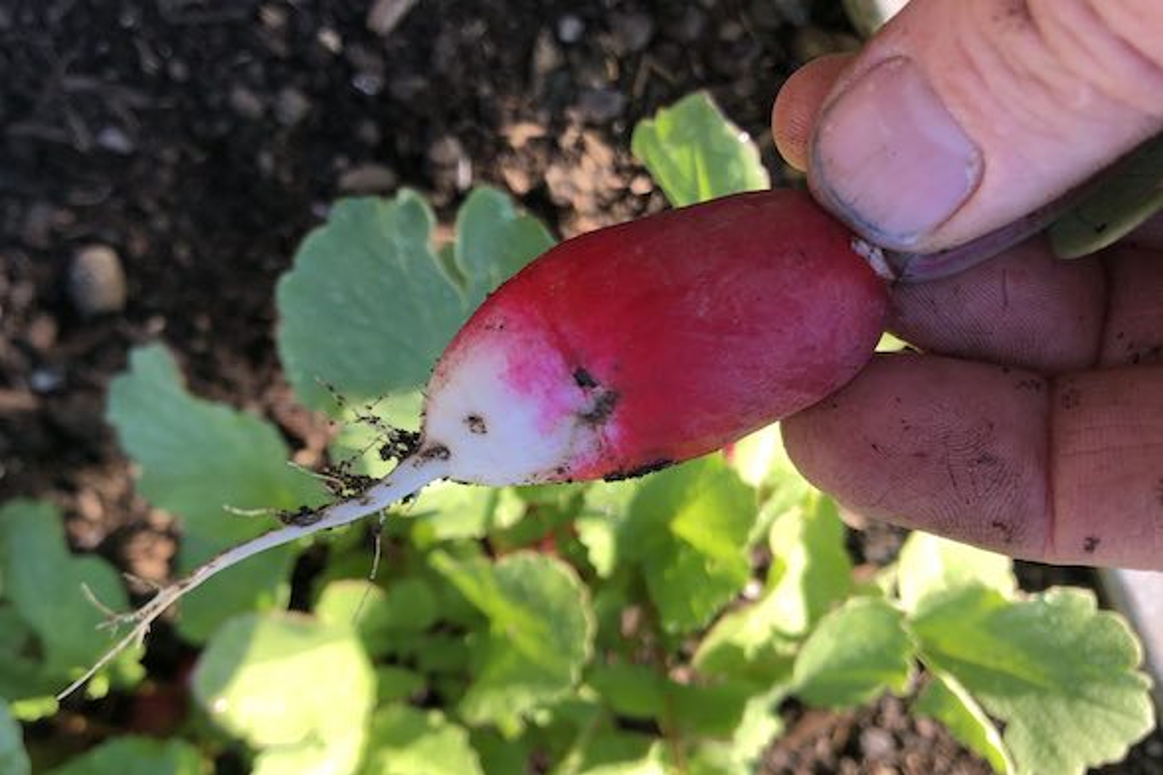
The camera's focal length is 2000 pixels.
So which is further, the radish at 631,356 or the green leaf at 206,481? Answer in a sentence. Answer: Of the pair the radish at 631,356 and the green leaf at 206,481, the one farther out is the green leaf.
Along the viewing direction, how far away is the surface at 228,188? Answer in a sentence. Answer: The estimated depth of the surface at 228,188 from the camera is 31.0 cm.
I'm trying to figure out if the surface at 893,659 or the surface at 479,117 is closer to the camera. Which? Answer in a sentence. Answer: Looking at the surface at 893,659 and the surface at 479,117, what sits nearer the lens is the surface at 893,659.
